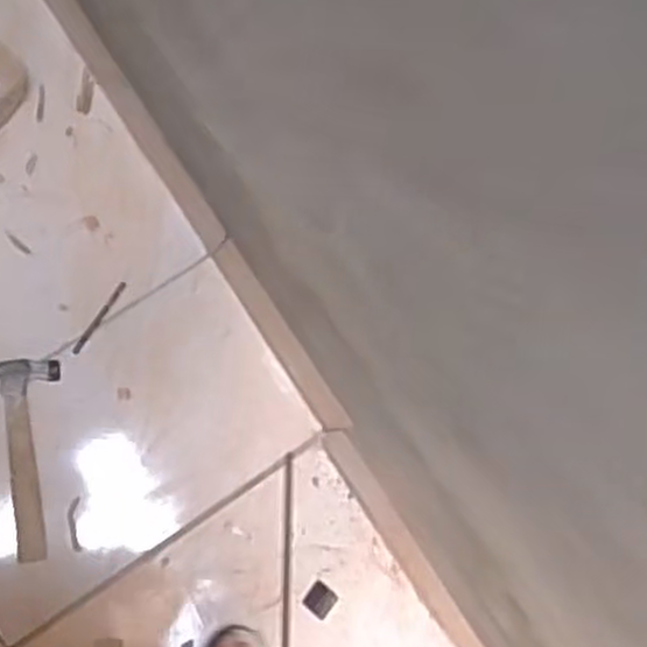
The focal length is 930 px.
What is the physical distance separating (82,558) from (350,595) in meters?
0.38

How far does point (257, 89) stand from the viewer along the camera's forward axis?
861 mm

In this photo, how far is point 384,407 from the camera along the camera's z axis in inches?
42.37

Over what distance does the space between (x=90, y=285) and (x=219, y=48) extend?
0.44 m

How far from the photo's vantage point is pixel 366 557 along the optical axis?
1294 millimetres

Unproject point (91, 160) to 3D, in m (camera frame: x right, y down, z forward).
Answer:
(-0.309, -0.214, 1.216)

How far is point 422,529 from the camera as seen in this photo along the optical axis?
1163mm

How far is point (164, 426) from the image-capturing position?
1.21 metres

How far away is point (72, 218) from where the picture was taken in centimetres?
120.2

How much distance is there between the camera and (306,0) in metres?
0.71

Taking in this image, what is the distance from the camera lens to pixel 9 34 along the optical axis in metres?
1.19

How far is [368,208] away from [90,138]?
1.761 ft

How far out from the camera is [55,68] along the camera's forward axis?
1201mm

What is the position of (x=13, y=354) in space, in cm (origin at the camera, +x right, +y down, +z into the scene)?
(-39.1, 3.9, 112.9)

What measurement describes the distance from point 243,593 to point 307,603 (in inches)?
3.55

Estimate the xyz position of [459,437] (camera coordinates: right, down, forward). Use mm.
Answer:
(133, 117, 958)
